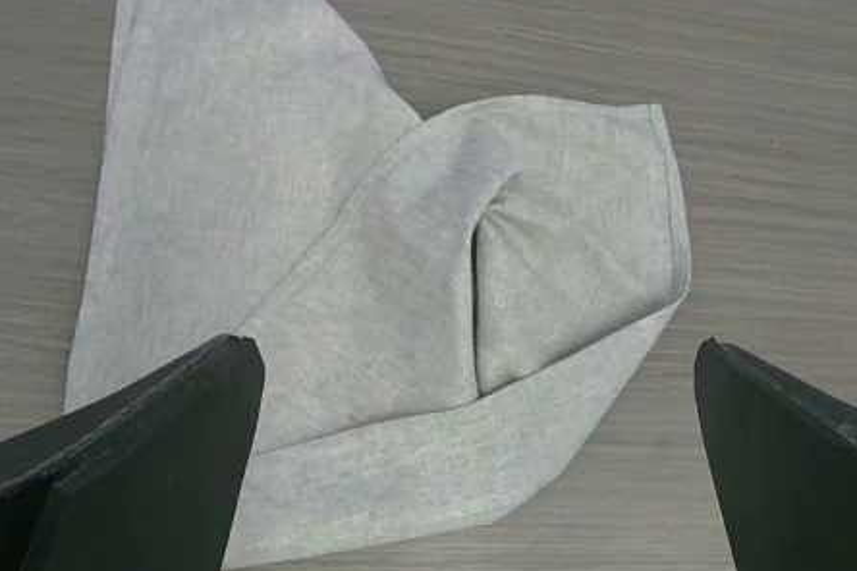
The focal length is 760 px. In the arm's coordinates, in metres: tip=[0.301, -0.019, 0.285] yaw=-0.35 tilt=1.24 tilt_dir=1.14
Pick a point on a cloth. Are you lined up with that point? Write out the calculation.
Cloth: at (450, 286)
Going straight down, the gripper lands at: (369, 472)
Offset right in the picture ≈ 0.036 m
Offset up in the picture ≈ 0.094 m
Picture right, in the arm's axes = (cos(yaw), sin(yaw)) = (cos(-0.35), sin(-0.35)) = (0.939, -0.343)
Picture up, in the arm's axes = (-sin(yaw), cos(yaw)) = (0.343, 0.939)
Move = offset right × picture right + offset up × picture up = 0.036 × (0.939, -0.343) + 0.094 × (0.343, 0.939) = (0.066, 0.076) m
Target = tip + move = (0.301, -0.019) + (0.066, 0.076) = (0.367, 0.057) m
Length of the move = √(0.066² + 0.076²) = 0.101 m
Lined up (within 0.02 m)? 0.101 ≥ 0.02, so no
